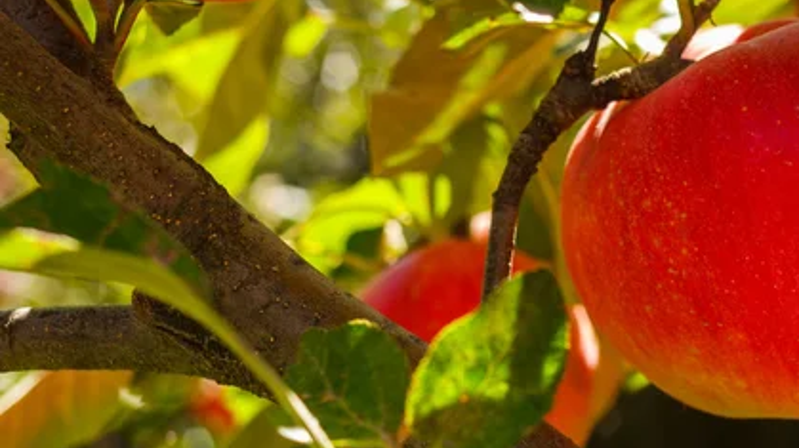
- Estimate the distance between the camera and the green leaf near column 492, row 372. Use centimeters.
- 31.0 cm
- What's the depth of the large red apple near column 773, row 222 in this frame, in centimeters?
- 37.4 cm
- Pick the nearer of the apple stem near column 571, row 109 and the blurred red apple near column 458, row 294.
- the apple stem
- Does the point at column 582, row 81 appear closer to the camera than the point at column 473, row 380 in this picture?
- nope
